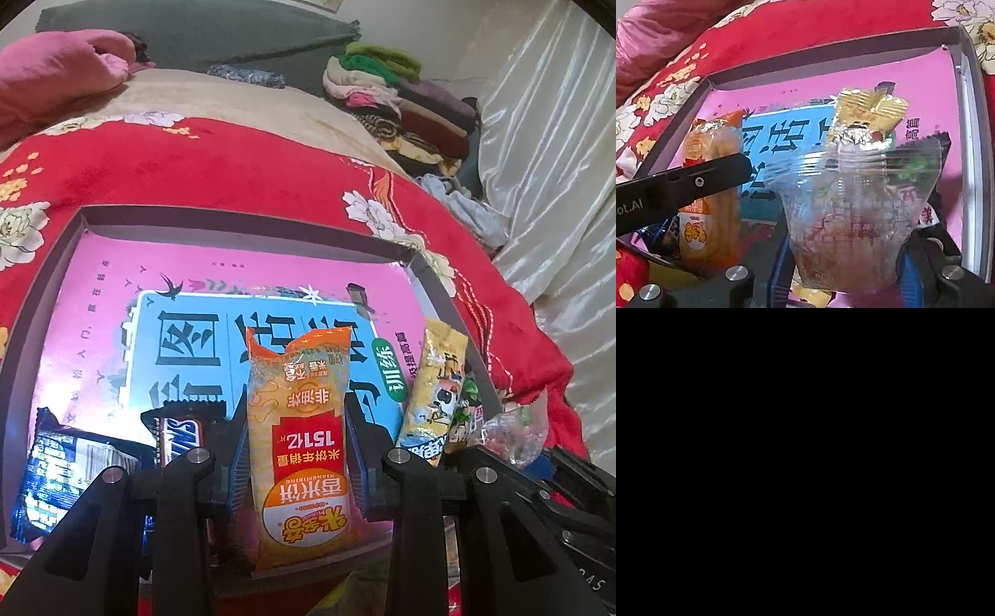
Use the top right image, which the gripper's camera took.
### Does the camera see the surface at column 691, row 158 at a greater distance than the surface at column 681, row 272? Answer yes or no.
yes

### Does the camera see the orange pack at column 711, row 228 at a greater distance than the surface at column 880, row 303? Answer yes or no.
yes

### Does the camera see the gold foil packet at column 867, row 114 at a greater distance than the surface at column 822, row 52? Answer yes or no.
no

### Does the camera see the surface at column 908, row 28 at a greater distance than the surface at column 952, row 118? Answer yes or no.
yes

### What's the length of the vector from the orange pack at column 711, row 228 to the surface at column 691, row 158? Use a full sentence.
Going straight from the orange pack at column 711, row 228 to the surface at column 691, row 158 covers 0.045 m.

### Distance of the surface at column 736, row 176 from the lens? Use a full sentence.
Along the camera's viewing axis, the surface at column 736, row 176 is 0.171 m out.

